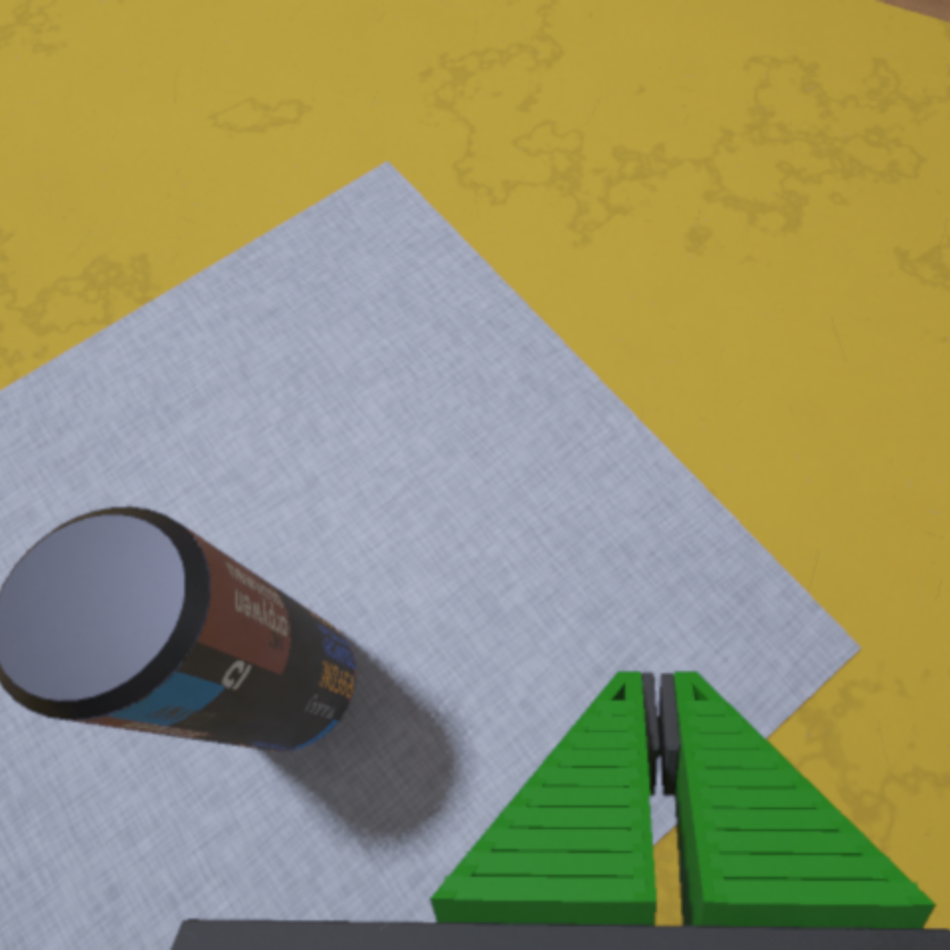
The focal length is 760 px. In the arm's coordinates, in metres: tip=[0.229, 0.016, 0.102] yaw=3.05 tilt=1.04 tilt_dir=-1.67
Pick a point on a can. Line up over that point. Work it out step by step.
Can: pixel (165, 638)
Spot straight below the gripper: (624, 748)
Error right in the image: about -0.113 m
Error up in the image: about 0.017 m
Image right, in the arm's axes = (cos(yaw), sin(yaw)) = (cos(3.05), sin(3.05)) = (-0.996, 0.091)
Image up, in the arm's axes = (-sin(yaw), cos(yaw)) = (-0.091, -0.996)
Move = error right * image right + error up * image up = -0.113 * (-0.996, 0.091) + 0.017 * (-0.091, -0.996) = (0.111, -0.027) m
Goal = tip + move = (0.229, 0.016) + (0.111, -0.027) = (0.340, -0.011) m
Length of the move = sqrt(0.111^2 + (-0.027)^2) = 0.114 m
Lined up already (within 0.02 m)? 0.114 >= 0.02, so no
